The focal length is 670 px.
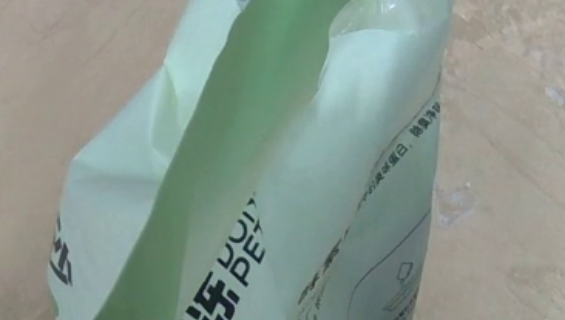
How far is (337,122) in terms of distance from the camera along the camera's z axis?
0.187 meters

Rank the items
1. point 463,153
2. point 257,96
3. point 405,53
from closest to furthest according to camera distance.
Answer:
point 257,96 < point 405,53 < point 463,153

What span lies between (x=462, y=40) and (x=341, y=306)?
0.318 m

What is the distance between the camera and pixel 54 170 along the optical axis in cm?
43.4

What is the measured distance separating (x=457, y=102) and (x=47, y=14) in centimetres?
30.6

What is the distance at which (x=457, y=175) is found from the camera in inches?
17.69

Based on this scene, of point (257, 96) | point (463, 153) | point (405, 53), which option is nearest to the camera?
point (257, 96)

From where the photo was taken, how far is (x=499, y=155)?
0.458 m

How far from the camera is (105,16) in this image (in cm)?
49.9

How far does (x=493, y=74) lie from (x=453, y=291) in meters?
0.163

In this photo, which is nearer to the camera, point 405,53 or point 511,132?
point 405,53

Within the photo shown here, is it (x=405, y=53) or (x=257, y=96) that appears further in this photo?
(x=405, y=53)

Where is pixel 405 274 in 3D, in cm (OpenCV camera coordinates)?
(4.8, 4.6, 27.3)

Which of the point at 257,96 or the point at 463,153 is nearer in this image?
the point at 257,96

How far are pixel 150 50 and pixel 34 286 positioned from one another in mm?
192

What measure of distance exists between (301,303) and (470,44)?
0.353 metres

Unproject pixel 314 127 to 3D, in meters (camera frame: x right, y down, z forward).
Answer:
(0.008, -0.008, 0.184)

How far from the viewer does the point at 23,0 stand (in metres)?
0.504

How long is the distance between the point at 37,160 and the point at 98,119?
0.165ft

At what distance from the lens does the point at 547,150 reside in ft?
1.514

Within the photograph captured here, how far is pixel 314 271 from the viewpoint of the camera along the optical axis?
0.195m

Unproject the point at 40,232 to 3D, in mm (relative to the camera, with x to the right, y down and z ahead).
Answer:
(-157, 47, 412)

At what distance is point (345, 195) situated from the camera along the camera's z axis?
19.6 cm
